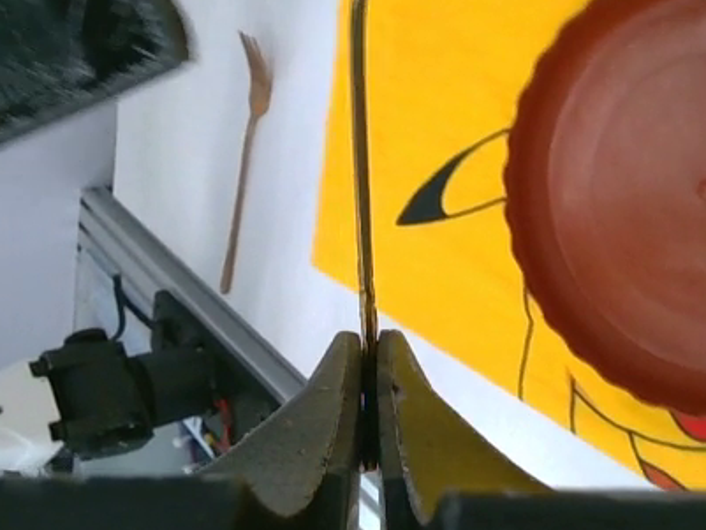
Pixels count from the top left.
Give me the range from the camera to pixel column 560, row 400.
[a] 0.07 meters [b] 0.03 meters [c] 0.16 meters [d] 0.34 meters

[d] 0.34 meters

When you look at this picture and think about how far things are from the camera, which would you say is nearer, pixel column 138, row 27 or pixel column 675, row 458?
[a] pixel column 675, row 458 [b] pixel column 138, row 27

[b] pixel column 138, row 27

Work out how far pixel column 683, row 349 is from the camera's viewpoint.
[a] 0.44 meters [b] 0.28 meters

[b] 0.28 meters

